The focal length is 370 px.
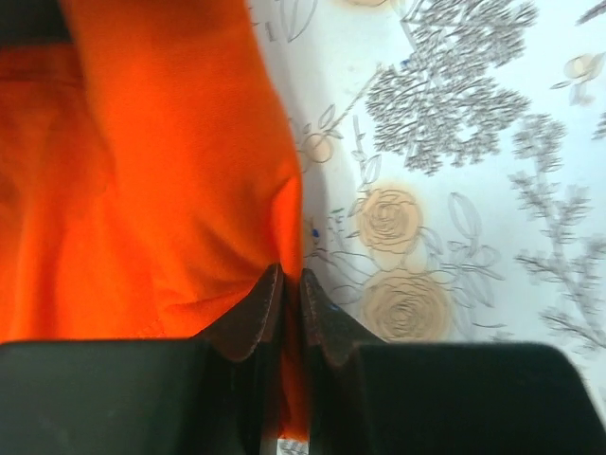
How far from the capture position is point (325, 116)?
15.5 centimetres

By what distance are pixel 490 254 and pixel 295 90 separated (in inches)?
4.14

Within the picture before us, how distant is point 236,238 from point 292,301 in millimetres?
36

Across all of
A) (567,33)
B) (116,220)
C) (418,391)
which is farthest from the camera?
(116,220)

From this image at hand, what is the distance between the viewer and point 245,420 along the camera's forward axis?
6.0 cm

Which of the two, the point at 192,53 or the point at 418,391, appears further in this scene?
the point at 192,53

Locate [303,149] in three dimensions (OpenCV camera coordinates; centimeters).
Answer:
(0.3, -3.5, 15.8)

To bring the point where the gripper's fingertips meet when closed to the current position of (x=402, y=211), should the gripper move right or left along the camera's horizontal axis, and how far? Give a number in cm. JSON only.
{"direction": "right", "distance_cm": 4.6}

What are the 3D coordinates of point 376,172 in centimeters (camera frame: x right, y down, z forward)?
(3.4, -2.4, 15.5)

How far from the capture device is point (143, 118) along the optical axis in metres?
0.146

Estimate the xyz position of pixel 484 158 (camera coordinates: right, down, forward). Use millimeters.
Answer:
(75, -29, 147)

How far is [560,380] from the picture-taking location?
0.032 metres

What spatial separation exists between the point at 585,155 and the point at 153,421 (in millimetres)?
172

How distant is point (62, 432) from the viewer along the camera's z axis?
1.14 inches

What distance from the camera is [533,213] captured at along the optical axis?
14.7 cm

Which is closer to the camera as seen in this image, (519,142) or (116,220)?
(519,142)

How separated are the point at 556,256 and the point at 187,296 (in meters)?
0.152

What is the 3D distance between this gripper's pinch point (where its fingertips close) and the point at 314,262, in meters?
0.018

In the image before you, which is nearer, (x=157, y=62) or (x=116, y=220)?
(x=157, y=62)

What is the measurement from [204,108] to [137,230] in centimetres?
6.1

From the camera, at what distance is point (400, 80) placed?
148 millimetres

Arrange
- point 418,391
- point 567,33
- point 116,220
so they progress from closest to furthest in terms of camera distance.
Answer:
point 418,391
point 567,33
point 116,220

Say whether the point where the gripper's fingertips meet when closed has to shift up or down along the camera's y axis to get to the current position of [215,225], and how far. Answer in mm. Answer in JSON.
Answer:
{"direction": "up", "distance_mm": 20}

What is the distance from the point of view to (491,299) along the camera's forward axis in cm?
15.4

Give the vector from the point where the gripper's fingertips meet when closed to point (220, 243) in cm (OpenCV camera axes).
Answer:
(-2.9, -1.3, 0.2)

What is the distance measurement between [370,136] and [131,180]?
10.2 centimetres

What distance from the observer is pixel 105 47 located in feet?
0.482
